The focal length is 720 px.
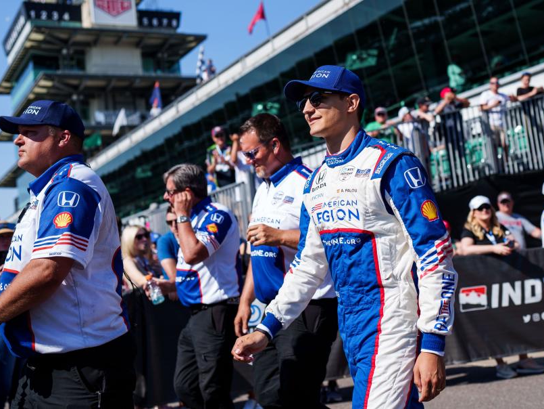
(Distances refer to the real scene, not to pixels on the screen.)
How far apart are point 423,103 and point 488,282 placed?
19.6ft

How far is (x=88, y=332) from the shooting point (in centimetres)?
326

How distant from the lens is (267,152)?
190 inches

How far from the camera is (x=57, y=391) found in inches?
126

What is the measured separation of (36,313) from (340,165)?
1548mm

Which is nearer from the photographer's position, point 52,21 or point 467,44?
point 467,44

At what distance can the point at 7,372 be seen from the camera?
6601mm

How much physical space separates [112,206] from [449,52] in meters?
16.5

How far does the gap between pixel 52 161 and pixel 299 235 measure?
5.10 feet

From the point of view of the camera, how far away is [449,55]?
1866cm

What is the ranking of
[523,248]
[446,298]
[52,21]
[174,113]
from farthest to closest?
[52,21] → [174,113] → [523,248] → [446,298]

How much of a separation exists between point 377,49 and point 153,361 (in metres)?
15.4

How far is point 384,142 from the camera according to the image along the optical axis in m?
3.30

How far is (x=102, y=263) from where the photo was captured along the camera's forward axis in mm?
3396

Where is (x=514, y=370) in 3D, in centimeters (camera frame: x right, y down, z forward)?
(269, 183, 789)

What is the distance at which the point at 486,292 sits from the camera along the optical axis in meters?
7.95

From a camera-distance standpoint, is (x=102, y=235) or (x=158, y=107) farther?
(x=158, y=107)

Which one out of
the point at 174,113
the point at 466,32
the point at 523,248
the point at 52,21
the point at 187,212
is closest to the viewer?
the point at 187,212

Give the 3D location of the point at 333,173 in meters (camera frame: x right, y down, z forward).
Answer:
(0.29, -0.15, 3.41)

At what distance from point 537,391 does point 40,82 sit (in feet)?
202

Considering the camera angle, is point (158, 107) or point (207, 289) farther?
point (158, 107)

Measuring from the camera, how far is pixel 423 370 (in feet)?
9.15

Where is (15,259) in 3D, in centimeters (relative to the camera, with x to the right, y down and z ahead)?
(-119, 25, 333)
